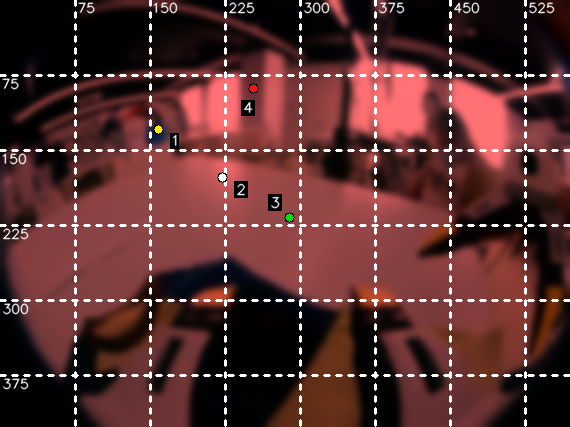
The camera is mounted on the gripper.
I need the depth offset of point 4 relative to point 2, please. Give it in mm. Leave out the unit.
2787
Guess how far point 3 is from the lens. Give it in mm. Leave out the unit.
341
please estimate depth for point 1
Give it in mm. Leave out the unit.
1709
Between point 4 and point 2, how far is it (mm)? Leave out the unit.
3772
